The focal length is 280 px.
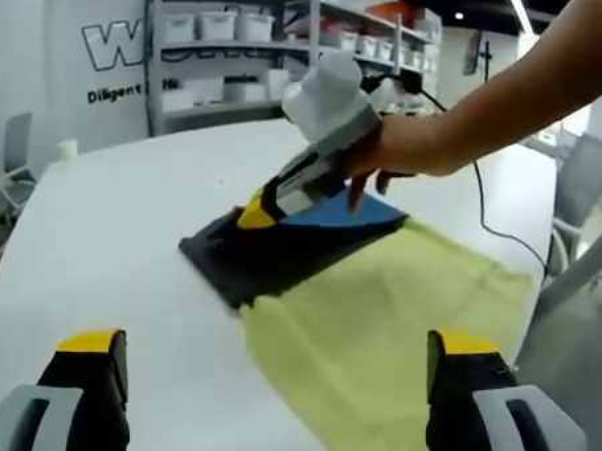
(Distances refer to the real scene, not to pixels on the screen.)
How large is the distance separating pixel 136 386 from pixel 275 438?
126 millimetres

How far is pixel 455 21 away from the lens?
13.044 ft

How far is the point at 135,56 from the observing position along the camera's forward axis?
1.88 meters

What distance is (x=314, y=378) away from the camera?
217mm

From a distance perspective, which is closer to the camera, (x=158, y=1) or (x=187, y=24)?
(x=158, y=1)

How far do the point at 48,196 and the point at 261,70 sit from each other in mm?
2815

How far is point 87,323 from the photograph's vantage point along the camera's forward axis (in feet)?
0.75

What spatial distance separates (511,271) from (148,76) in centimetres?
276.7

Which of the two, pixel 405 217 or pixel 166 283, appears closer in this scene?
pixel 166 283

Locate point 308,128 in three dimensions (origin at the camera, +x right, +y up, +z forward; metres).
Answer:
(0.007, 0.080, 0.224)

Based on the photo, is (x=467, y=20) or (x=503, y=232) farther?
(x=467, y=20)

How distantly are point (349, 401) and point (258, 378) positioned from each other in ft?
0.26

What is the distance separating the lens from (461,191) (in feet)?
1.98

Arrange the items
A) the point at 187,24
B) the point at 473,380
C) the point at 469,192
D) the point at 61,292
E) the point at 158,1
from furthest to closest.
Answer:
the point at 187,24 → the point at 158,1 → the point at 469,192 → the point at 61,292 → the point at 473,380

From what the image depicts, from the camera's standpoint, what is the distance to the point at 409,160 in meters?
0.23

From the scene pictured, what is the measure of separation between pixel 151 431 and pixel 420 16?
589.0 centimetres

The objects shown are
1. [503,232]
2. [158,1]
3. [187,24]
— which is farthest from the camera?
[187,24]

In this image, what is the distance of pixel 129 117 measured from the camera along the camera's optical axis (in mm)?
2094

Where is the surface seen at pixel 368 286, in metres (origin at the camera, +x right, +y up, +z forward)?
(0.080, -0.072, 0.320)

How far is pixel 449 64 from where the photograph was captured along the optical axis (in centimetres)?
433.0

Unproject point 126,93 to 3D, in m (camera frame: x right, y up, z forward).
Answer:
(-1.579, 1.188, 1.984)

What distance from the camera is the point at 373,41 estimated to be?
2.84 m

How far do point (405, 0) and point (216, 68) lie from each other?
3.92 meters
